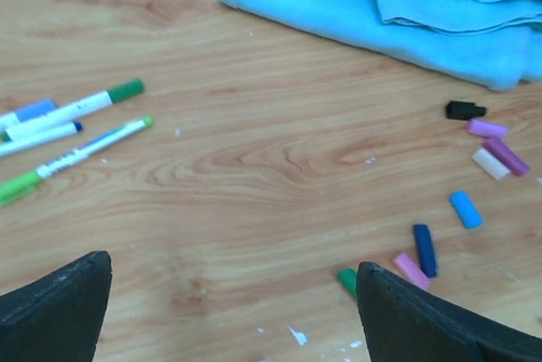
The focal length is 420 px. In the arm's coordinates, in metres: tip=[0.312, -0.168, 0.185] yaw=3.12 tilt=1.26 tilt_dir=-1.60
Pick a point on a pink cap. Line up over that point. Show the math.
Pink cap: at (406, 265)
Where the gripper would land: (227, 328)
Offset right in the image ≈ 0.134 m
Offset up in the image ≈ 0.049 m
Image right, in the arm's axes = (cos(yaw), sin(yaw)) = (cos(3.12), sin(3.12)) = (-1.000, 0.022)
Image up, in the arm's axes = (-sin(yaw), cos(yaw)) = (-0.022, -1.000)
Move = offset right · image right + offset up · image up = 0.134 · (-1.000, 0.022) + 0.049 · (-0.022, -1.000) = (-0.135, -0.046) m
Target = tip + move = (0.312, -0.168) + (-0.135, -0.046) = (0.177, -0.214) m
Distance to move = √((-0.135)² + (-0.046)²) = 0.143 m
Lined up before moving (within 0.02 m)? 0.143 ≥ 0.02, so no
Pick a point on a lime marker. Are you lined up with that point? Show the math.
Lime marker: at (23, 184)
Where the gripper would land: (227, 328)
Offset right in the image ≈ -0.162 m
Offset up in the image ≈ 0.103 m
Image right, in the arm's axes = (cos(yaw), sin(yaw)) = (cos(3.12), sin(3.12)) = (-1.000, 0.022)
Image up, in the arm's axes = (-sin(yaw), cos(yaw)) = (-0.022, -1.000)
Move = offset right · image right + offset up · image up = -0.162 · (-1.000, 0.022) + 0.103 · (-0.022, -1.000) = (0.160, -0.107) m
Target = tip + move = (0.312, -0.168) + (0.160, -0.107) = (0.472, -0.275) m
Distance to move = √(0.160² + (-0.107)²) = 0.192 m
Lined up (within 0.02 m)? 0.192 ≥ 0.02, so no
